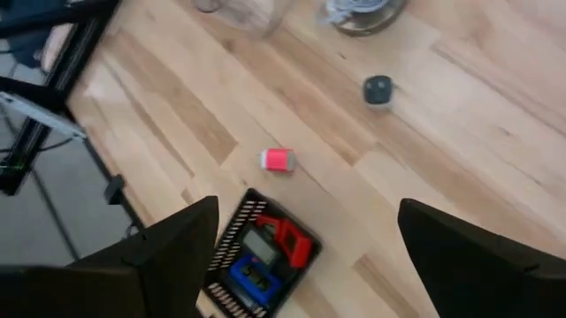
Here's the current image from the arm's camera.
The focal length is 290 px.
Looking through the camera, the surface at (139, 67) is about 519 mm away.
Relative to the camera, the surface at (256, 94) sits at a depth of 411 mm.
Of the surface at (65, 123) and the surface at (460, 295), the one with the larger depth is the surface at (65, 123).
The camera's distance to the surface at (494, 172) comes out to 289 mm.
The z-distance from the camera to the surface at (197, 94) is 457 mm.
